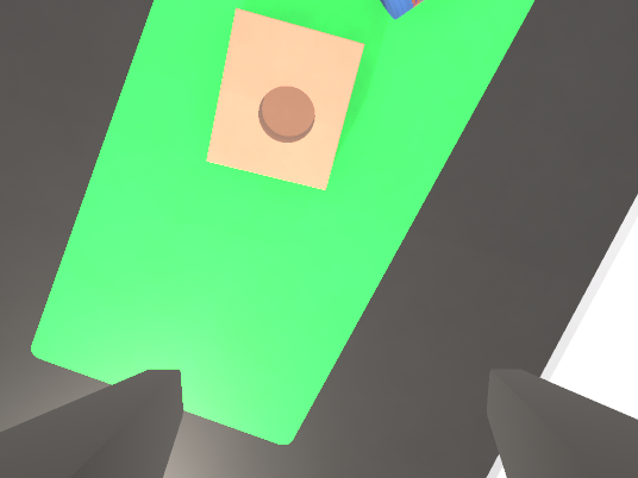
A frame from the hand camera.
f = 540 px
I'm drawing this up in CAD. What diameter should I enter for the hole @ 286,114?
About 1.7 inches.
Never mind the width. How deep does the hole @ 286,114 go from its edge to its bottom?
About 1.2 inches.
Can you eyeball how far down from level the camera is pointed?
About 69 deg.
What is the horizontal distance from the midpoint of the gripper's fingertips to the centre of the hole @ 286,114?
About 1.3 inches.
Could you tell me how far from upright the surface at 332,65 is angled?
About 90 deg.
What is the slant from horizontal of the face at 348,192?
About 0 deg.
